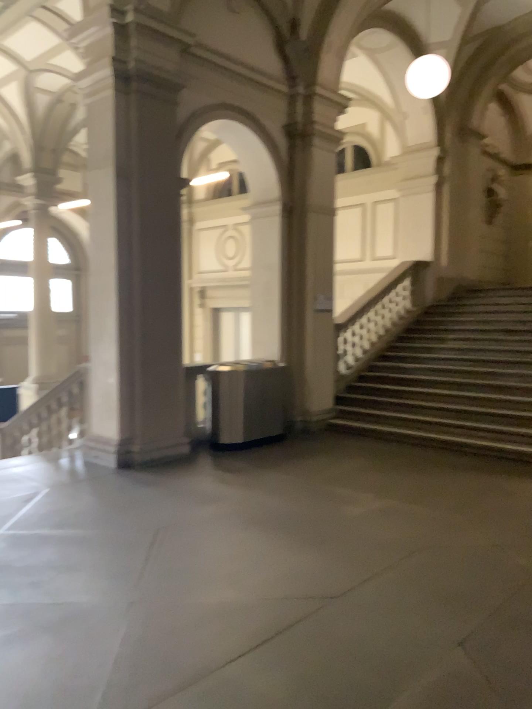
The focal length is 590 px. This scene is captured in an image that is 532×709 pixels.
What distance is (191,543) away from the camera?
411 cm

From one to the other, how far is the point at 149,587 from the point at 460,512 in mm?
2560

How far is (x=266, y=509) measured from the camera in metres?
4.80

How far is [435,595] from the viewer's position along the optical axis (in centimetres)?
336

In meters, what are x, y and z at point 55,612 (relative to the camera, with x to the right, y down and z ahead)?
(-1.11, 1.41, 3.16)

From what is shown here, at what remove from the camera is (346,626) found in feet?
9.96

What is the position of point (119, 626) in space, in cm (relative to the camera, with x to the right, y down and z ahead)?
(-74, 142, 302)

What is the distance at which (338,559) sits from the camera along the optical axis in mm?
3850

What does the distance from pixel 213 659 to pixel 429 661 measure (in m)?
0.99

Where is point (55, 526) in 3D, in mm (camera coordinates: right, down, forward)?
(-1553, 1332, 4410)

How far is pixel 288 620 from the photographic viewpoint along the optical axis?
3.09 meters

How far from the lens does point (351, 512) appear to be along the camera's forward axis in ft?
15.5

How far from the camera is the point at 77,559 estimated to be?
3.83 metres

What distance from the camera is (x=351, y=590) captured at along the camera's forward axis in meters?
3.43
